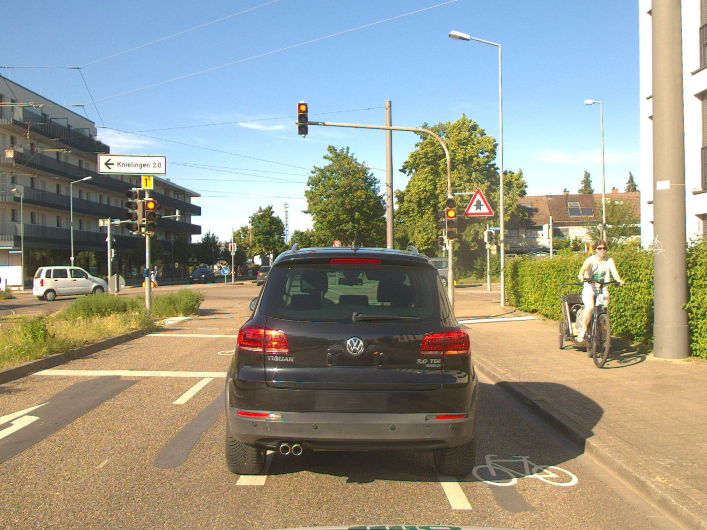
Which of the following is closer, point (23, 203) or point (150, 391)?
point (150, 391)

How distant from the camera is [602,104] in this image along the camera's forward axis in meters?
31.5

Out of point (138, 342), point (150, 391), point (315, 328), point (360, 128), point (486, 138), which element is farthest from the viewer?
point (486, 138)

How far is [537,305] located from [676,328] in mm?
9398

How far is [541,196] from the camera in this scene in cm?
7681

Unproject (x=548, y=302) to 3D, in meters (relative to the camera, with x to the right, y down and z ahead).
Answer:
(5.21, 0.96, 19.01)

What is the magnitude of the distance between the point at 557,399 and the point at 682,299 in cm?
405

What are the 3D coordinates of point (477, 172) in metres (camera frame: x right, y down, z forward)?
(8.74, -6.24, 49.95)

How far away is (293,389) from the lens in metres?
4.58

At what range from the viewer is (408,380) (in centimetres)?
460

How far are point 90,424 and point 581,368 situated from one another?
6.47 metres

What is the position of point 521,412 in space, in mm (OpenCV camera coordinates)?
(1828, 1529, 7735)

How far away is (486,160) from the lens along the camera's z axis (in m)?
49.1

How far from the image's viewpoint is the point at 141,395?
27.7 ft

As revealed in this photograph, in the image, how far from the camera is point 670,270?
10.7m

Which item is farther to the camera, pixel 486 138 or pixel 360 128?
pixel 486 138

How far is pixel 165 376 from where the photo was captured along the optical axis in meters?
9.95

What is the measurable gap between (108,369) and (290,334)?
672 centimetres

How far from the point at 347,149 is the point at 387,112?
17.3m

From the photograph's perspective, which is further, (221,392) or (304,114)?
(304,114)

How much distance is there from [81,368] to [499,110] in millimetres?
16840

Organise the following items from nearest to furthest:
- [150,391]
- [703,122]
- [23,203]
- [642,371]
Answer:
[150,391] < [642,371] < [703,122] < [23,203]

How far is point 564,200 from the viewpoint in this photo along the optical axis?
7577cm
